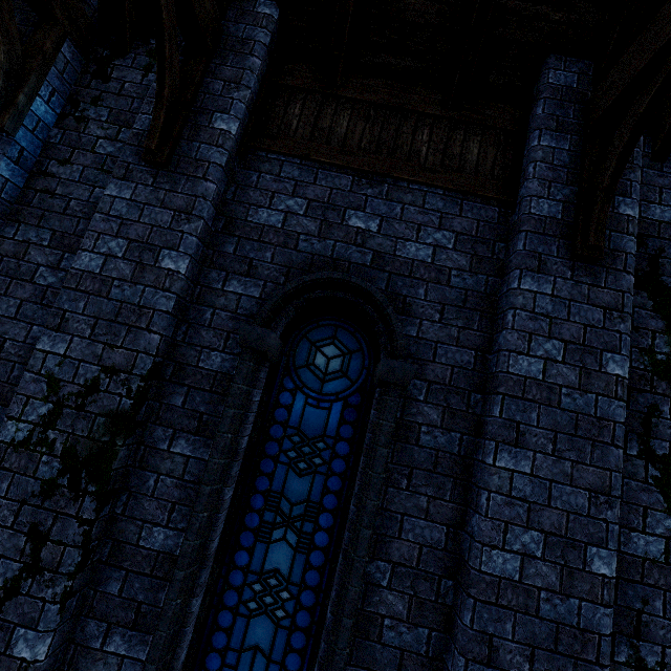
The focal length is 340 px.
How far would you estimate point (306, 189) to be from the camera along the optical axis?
3428 millimetres

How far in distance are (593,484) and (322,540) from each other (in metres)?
2.31

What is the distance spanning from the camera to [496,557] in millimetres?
2459

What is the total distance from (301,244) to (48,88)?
312 centimetres

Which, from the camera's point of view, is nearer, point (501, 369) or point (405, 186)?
point (501, 369)

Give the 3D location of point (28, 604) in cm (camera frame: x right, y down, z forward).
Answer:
(-219, 192, 240)

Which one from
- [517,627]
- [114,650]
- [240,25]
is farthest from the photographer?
[240,25]

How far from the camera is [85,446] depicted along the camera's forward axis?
2.63m

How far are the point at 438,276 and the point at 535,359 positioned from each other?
3.63ft

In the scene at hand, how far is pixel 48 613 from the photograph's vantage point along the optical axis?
2391 millimetres

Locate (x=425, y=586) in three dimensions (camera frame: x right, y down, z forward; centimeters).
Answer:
(71, 200, 267)

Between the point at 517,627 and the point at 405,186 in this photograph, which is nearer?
the point at 517,627

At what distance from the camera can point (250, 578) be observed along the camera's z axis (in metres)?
3.08

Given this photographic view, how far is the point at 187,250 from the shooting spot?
9.84 feet

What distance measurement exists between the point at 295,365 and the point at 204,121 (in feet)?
8.38

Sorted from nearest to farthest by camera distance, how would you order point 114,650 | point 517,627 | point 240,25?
point 517,627 → point 114,650 → point 240,25

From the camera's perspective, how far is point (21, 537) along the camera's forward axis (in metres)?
2.49

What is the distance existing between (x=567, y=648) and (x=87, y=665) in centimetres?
354

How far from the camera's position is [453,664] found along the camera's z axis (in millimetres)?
2404

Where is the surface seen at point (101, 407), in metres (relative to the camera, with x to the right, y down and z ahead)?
(-1.88, 0.58, 2.69)

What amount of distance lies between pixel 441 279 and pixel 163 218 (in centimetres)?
264

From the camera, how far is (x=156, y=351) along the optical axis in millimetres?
2844
